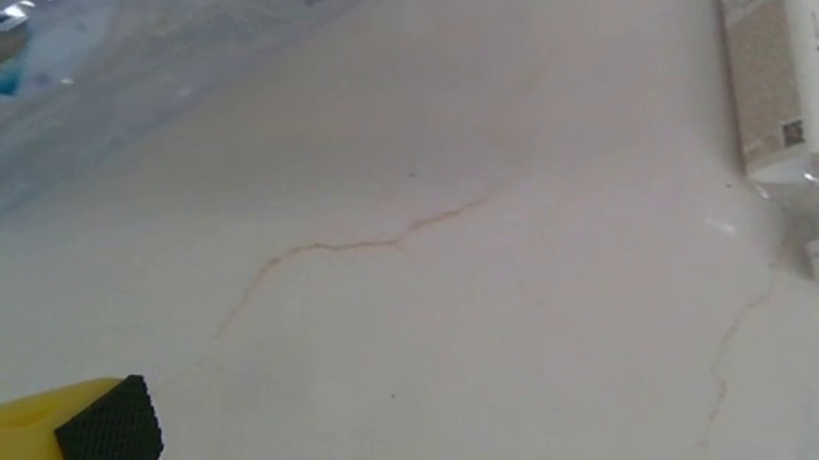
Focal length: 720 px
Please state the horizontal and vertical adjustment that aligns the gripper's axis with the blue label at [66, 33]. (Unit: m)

0.106 meters left, then 0.022 meters up

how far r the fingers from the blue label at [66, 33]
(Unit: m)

0.145 meters

